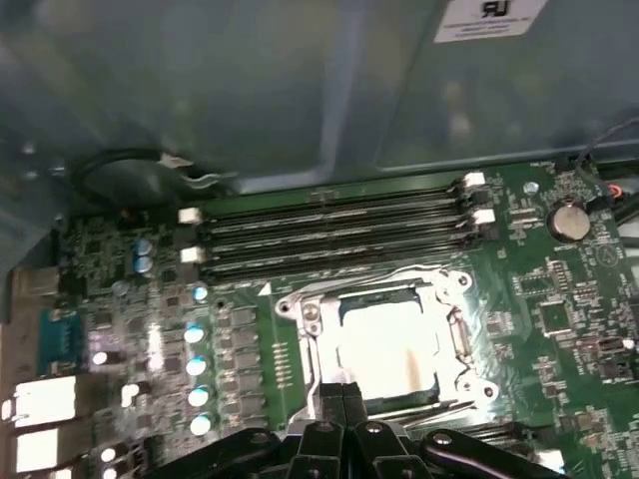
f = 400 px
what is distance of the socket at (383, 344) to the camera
191 millimetres

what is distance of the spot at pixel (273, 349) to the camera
196 millimetres

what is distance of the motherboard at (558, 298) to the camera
209 millimetres

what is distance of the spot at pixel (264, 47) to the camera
118 millimetres

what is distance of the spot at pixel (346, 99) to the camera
149 millimetres

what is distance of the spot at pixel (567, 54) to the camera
139 millimetres

